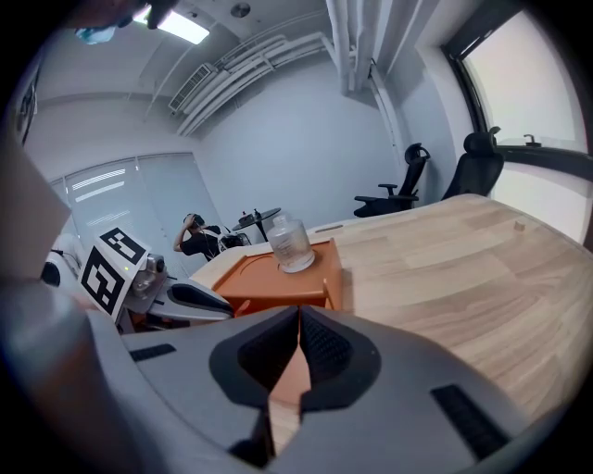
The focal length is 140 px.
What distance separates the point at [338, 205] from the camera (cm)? 202.3 centimetres or so.
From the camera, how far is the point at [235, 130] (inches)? About 74.7 inches from the camera.
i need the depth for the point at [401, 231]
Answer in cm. Approximately 34.4 centimetres.
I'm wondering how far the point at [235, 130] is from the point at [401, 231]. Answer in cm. About 269.5 centimetres.
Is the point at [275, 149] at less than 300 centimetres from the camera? Yes
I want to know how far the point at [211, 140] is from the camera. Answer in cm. Estimated at 203.8 centimetres.
